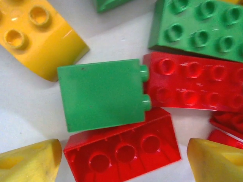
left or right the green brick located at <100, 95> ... left
